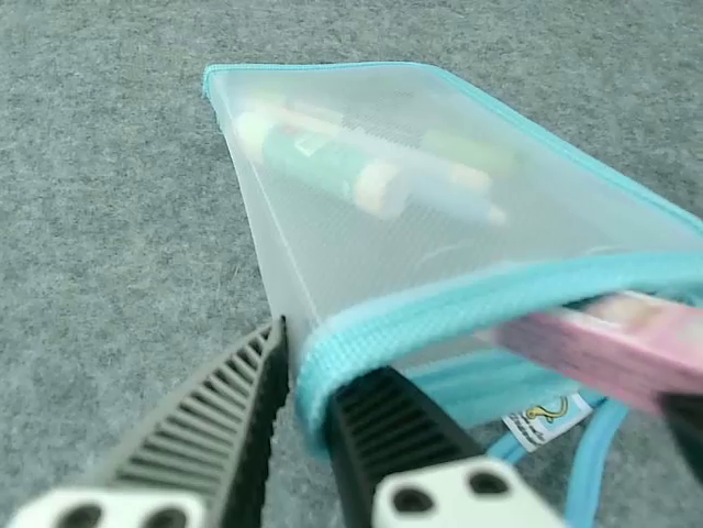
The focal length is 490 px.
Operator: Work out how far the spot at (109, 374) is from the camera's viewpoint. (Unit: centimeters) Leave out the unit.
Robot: 19.7
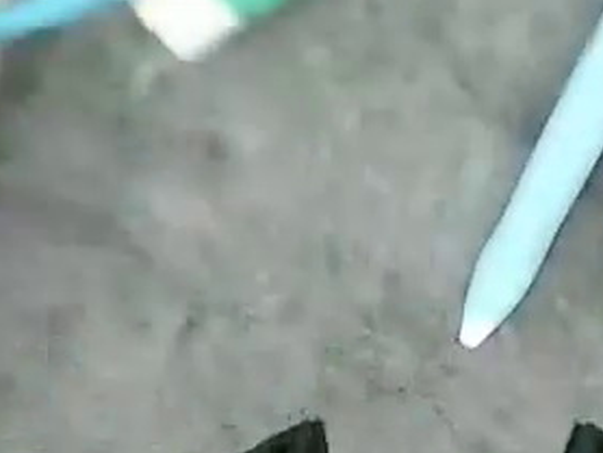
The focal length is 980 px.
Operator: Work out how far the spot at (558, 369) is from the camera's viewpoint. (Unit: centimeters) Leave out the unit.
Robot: 19.3
